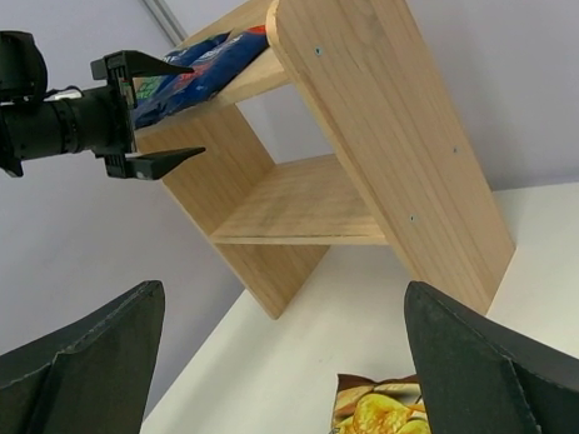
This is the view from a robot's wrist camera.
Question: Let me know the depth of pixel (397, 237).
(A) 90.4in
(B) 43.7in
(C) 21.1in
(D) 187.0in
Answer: C

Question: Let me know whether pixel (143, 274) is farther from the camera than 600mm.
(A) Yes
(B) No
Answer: A

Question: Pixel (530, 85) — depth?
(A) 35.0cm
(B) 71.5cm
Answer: B

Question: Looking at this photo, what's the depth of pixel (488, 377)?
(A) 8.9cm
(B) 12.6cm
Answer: A

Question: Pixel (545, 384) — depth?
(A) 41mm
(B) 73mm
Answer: B

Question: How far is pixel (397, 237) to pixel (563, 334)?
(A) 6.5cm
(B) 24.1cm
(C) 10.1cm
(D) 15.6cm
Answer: B

